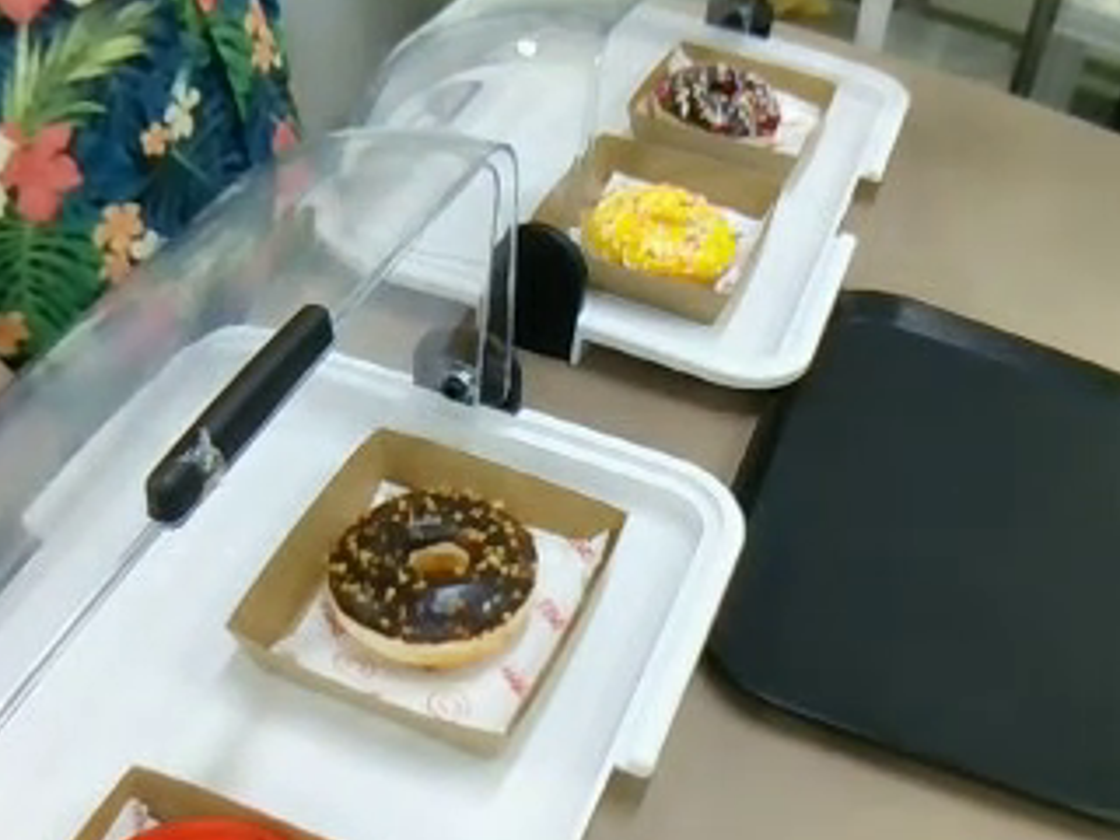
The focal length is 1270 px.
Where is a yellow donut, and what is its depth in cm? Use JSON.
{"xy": [645, 229], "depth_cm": 74.2}
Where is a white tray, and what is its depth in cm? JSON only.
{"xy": [148, 684], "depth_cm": 52.9}
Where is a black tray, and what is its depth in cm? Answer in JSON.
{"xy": [974, 579], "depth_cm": 61.9}
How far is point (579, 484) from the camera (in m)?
0.624
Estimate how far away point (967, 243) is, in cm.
83.1
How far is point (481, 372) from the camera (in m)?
0.602
